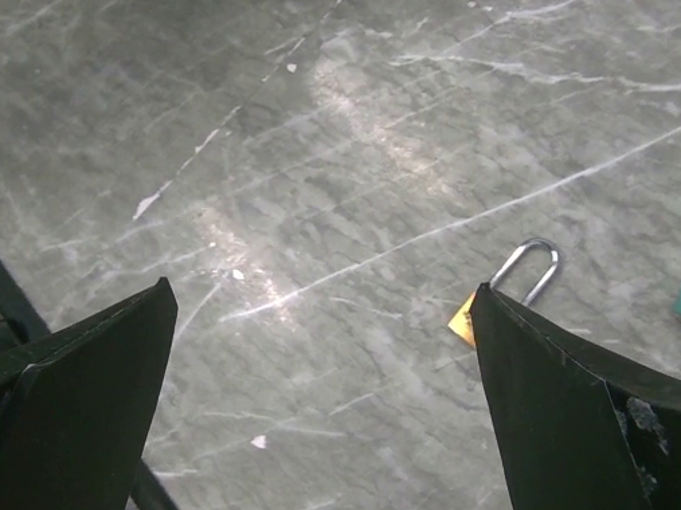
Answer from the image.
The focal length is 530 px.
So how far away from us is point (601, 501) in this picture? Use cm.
7.6 cm
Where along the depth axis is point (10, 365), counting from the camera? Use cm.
9.0 cm
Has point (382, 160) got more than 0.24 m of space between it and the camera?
yep
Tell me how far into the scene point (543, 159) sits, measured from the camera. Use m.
0.308 m
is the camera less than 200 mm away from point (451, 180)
nope
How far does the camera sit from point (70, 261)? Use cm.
38.2 cm
